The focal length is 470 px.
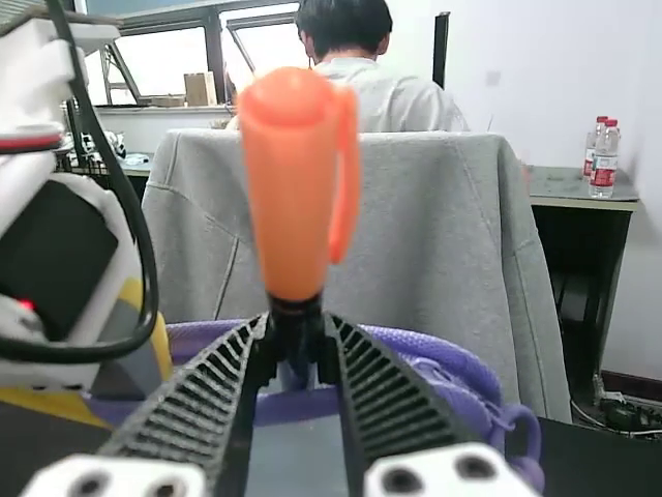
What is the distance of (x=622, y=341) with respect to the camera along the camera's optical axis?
1.574 m

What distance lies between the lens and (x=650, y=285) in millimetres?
1478

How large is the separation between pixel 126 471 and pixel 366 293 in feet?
1.728

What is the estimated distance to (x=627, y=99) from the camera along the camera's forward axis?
4.885ft

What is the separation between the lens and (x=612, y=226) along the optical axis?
151.0cm

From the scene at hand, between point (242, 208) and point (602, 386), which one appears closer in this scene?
point (242, 208)

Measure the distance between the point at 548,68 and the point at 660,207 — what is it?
0.590 meters

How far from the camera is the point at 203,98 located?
8.027 ft

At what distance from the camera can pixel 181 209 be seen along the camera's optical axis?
0.637 metres

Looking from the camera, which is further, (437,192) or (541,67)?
(541,67)

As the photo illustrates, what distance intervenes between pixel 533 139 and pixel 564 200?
399 mm

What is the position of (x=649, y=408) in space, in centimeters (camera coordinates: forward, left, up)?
(150.2, -104.1, -53.2)

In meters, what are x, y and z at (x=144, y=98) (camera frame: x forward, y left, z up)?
(2.613, 1.004, 0.799)

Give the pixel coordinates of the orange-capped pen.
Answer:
[298,186]

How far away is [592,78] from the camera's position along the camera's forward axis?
5.076 ft

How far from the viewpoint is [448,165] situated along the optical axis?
1.771 feet

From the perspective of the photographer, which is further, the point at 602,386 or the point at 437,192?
the point at 602,386

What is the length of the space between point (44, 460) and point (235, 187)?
35.9cm
